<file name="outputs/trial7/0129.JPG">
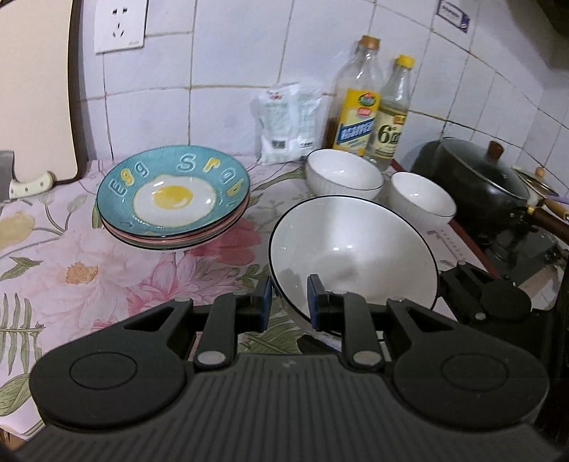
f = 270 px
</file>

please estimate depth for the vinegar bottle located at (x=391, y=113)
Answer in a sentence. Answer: The distance between the lens and the vinegar bottle located at (x=391, y=113) is 45.2 centimetres.
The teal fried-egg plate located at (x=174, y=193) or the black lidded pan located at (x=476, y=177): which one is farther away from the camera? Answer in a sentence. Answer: Depth comparison of the teal fried-egg plate located at (x=174, y=193) and the black lidded pan located at (x=476, y=177): the farther is the black lidded pan.
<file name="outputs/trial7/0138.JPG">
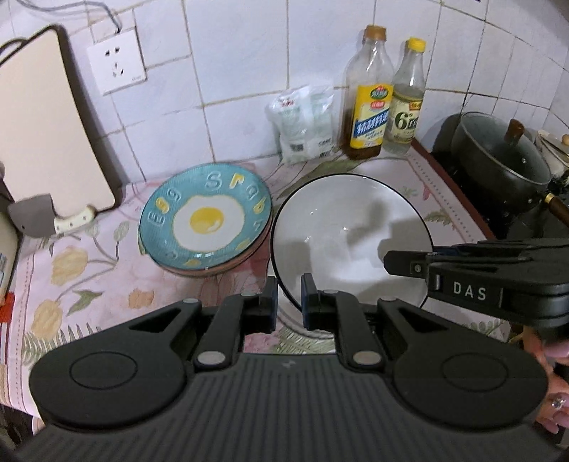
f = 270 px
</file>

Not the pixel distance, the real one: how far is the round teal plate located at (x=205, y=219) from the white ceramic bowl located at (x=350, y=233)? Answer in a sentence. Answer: The distance from the round teal plate located at (x=205, y=219) to the white ceramic bowl located at (x=350, y=233) is 24.5 centimetres.
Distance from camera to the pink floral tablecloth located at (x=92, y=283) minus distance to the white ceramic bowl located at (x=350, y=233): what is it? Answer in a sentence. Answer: With the white ceramic bowl located at (x=350, y=233) set to zero depth, the pink floral tablecloth located at (x=92, y=283) sits at 12.1 centimetres.
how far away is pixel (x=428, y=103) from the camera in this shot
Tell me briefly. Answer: Pixel (x=428, y=103) has a depth from the camera of 50.0 centimetres.
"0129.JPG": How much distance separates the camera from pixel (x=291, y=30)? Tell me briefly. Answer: In camera coordinates, pixel (x=291, y=30) has a depth of 35.6 centimetres.
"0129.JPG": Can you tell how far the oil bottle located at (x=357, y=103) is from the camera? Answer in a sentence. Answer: The oil bottle located at (x=357, y=103) lies at roughly 41.4 centimetres from the camera.
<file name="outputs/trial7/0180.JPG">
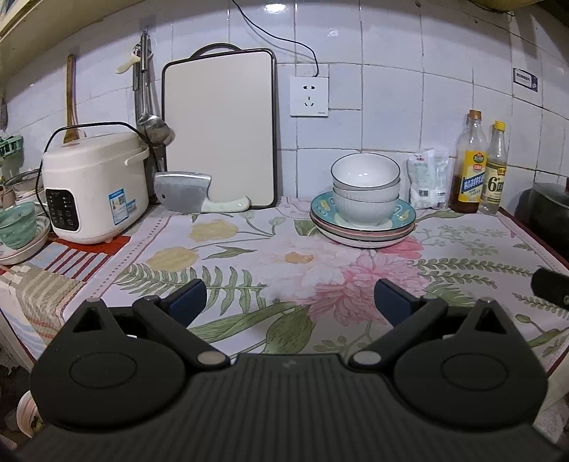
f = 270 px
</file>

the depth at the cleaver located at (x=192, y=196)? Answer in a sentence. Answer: The camera is separated from the cleaver located at (x=192, y=196) by 59.5 centimetres.
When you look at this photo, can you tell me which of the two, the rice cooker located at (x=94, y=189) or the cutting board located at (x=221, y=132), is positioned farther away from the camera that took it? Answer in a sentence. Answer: In terms of distance to the camera, between the rice cooker located at (x=94, y=189) and the cutting board located at (x=221, y=132) the larger belongs to the cutting board.
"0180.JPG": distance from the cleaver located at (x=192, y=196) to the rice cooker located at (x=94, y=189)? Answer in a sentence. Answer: Between the cleaver located at (x=192, y=196) and the rice cooker located at (x=94, y=189), the distance is 23.8 centimetres.
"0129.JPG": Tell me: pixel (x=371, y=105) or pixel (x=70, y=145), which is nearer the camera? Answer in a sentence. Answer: Measured from the camera, the closer of pixel (x=371, y=105) and pixel (x=70, y=145) is pixel (x=70, y=145).
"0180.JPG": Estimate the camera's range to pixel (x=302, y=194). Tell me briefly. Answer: Pixel (x=302, y=194) is at a depth of 65.3 centimetres.
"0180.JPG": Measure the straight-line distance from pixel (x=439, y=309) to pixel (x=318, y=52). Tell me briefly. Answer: The 3D distance between pixel (x=439, y=309) and pixel (x=318, y=52) comes to 58.7 centimetres.
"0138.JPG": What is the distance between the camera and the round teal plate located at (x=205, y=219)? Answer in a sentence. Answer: Seen from the camera, the round teal plate located at (x=205, y=219) lies at a depth of 38.4 centimetres.
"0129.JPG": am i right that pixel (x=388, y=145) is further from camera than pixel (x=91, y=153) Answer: yes
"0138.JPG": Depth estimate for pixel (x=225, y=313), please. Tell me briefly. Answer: Pixel (x=225, y=313) has a depth from the camera of 8.4 centimetres.
